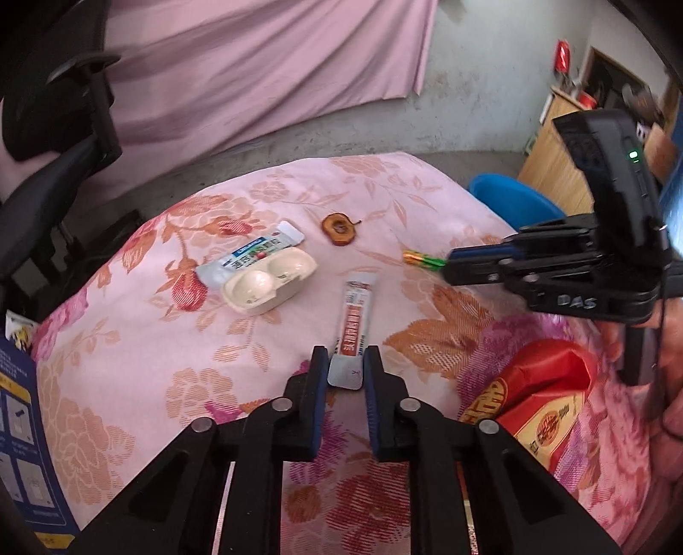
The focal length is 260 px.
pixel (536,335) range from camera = 5.3 inches
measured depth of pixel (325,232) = 7.7 inches
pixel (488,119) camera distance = 56.2 inches
